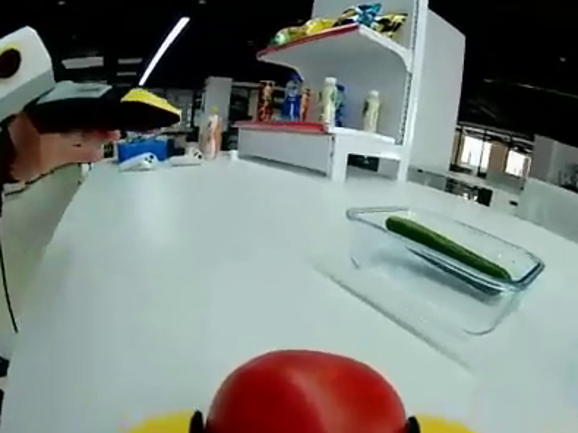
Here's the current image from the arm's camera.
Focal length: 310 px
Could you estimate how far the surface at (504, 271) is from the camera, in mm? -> Approximately 255 millimeters.
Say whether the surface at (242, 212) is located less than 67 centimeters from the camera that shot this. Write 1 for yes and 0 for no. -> 1
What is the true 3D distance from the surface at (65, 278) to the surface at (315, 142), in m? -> Approximately 0.876 meters.
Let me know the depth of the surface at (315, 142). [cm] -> Approximately 100.7 centimeters.
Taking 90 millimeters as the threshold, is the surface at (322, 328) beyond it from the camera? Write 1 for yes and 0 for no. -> 1
